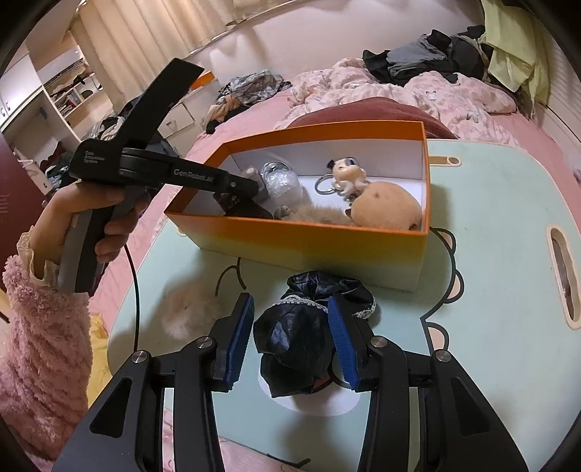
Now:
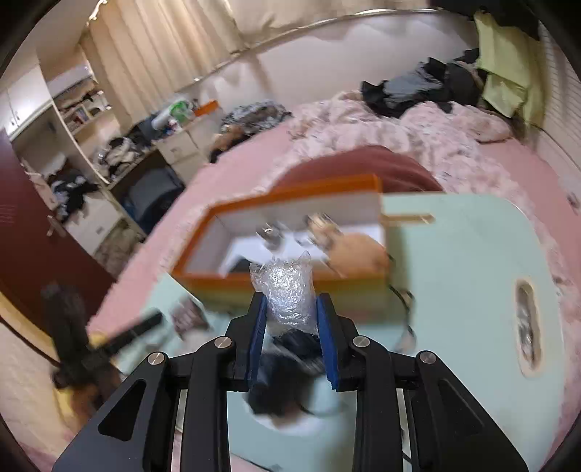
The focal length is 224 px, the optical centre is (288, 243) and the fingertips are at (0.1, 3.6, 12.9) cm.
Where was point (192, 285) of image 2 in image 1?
[193, 228]
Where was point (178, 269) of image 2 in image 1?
[177, 211]
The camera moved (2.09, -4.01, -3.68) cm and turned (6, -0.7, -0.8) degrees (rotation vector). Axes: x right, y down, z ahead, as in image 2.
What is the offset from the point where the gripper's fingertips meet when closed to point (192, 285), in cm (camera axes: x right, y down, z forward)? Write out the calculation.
Match in image 1: (193, 228)
Lens distortion: too large to triangulate
Depth by eye ≈ 23.8 cm
Right of the camera ≈ -11.1 cm
Down from the camera ≈ 4.8 cm
Offset = (right, down, depth) - fingertips = (-11.1, 4.8, 23.8) - (0.1, 3.6, 12.9) = (-11.2, 1.2, 10.9) cm
Between the fingers? no
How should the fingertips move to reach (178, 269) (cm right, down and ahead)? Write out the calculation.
Match in image 1: (177, 211)
Lens distortion: too large to triangulate
Depth by eye ≈ 24.8 cm
Right of the camera ≈ -13.4 cm
Down from the camera ≈ 3.2 cm
Offset = (right, down, depth) - fingertips = (-13.4, 3.2, 24.8) - (0.1, 3.6, 12.9) = (-13.5, -0.4, 11.9) cm
Between the fingers? no
